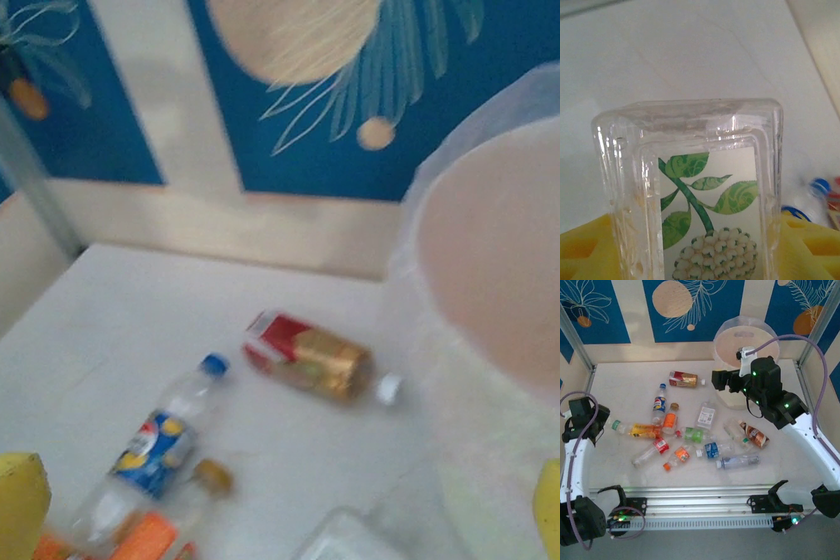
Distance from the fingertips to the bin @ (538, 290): 38cm.
